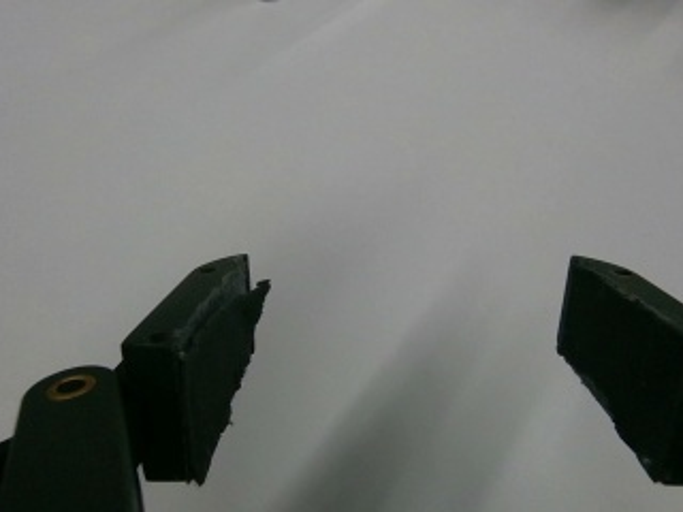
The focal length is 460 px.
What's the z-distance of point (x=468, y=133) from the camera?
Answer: Close to 21.9 cm.
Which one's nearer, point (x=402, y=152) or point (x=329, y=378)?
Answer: Closer: point (x=329, y=378)
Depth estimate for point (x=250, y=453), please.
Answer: It's about 14.2 cm away.
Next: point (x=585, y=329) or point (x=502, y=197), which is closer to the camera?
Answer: Point (x=585, y=329) is closer.
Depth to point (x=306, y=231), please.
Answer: Estimated at 18.7 cm.
